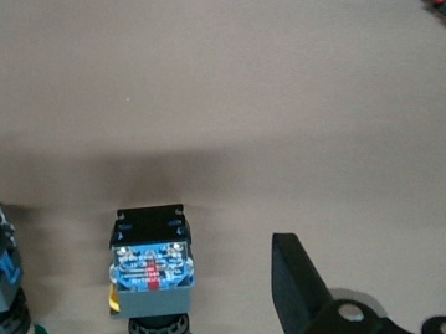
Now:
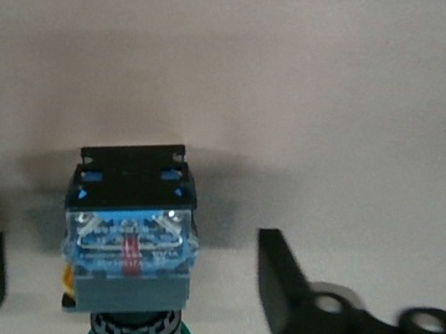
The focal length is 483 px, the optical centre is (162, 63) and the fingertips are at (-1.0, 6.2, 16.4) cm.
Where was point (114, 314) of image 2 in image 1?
[144, 319]
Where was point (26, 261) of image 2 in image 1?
[84, 293]
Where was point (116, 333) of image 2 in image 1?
[146, 333]
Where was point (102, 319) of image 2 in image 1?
[136, 325]
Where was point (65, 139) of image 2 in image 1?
[107, 206]
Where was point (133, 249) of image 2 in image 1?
[153, 270]
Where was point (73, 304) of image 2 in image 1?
[118, 313]
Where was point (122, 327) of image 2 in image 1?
[150, 328]
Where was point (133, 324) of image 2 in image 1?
[157, 326]
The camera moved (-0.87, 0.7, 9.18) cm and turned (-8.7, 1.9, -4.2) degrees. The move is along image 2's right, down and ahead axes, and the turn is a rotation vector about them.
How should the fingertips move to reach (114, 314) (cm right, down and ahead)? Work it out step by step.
Match in image 1: (144, 319)
Lens distortion: small
With the camera's turn undone = (144, 319) rotated by (8.7, -1.9, 4.2) degrees = (115, 230)
Disparity in y = 230 - 314 = -84 px
Pixels from centre = 230 - 63 = 167 px
Depth = (focal length * move down - pixels from centre * move ahead) / disparity = (483 * 0.7 - 167 * 9.18) / (-84) = (338.1 - 1533.06) / (-84) = -1194.96 / (-84) = 14.2 cm
Right of the camera = (x - centre x) * depth / focal length = (114 - 162) * 14.2 / 483 = -1.4 cm
Down from the camera = (y - centre y) * depth / focal length = (314 - 63) * 14.2 / 483 = 7.4 cm
Offset = (right, down, depth) - fingertips = (-1.4, 7.4, 14.2) - (-1.0, 6.2, 16.4) = (-0.4, 1.2, -2.2) cm
Between the fingers? maybe
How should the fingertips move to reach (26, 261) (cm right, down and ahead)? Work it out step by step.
Match in image 1: (84, 293)
Lens distortion: small
With the camera's turn undone = (84, 293) rotated by (8.7, -1.9, 4.2) degrees = (59, 203)
Disparity in y = 203 - 261 = -58 px
Pixels from centre = 203 - 63 = 140 px
Depth = (focal length * move down - pixels from centre * move ahead) / disparity = (483 * 0.7 - 140 * 9.18) / (-58) = (338.1 - 1285.2) / (-58) = -947.1 / (-58) = 16.3 cm
Right of the camera = (x - centre x) * depth / focal length = (26 - 162) * 16.3 / 483 = -4.6 cm
Down from the camera = (y - centre y) * depth / focal length = (261 - 63) * 16.3 / 483 = 6.7 cm
Offset = (right, down, depth) - fingertips = (-4.6, 6.7, 16.3) - (-1.0, 6.2, 16.4) = (-3.6, 0.5, -0.1) cm
Between the fingers? maybe
